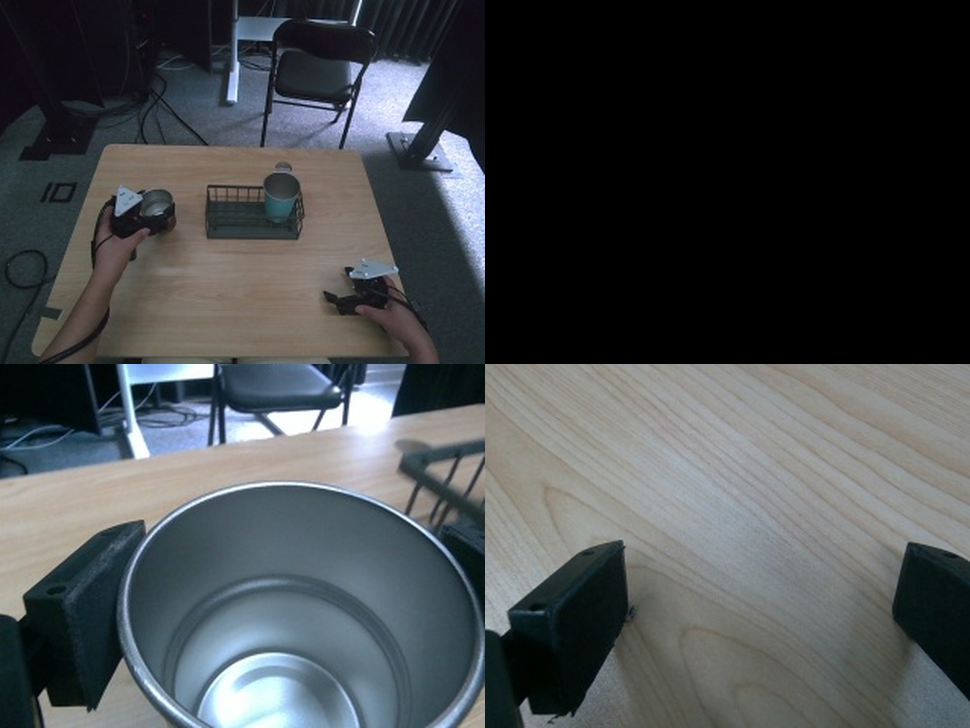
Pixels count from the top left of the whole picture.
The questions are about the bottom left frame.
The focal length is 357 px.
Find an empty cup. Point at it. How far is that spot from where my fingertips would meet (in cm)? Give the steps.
Where the fingertips would meet: pixel (287, 555), depth ≈ 11.4 cm
Empty cup: pixel (295, 661), depth ≈ 11.5 cm
Forward = object depth - fingertip depth = 11.5 - 11.4 = 0.1 cm
Right of the fingertips ≈ 0.3 cm
Down from the fingertips ≈ 3.5 cm
Total distance = sqrt(forward^2 + right^2 + down^2) = sqrt(0.1^2 + 0.3^2 + 3.5^2) = 3.5 cm
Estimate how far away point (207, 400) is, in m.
2.159
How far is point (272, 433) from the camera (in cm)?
184.4
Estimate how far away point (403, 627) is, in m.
0.094
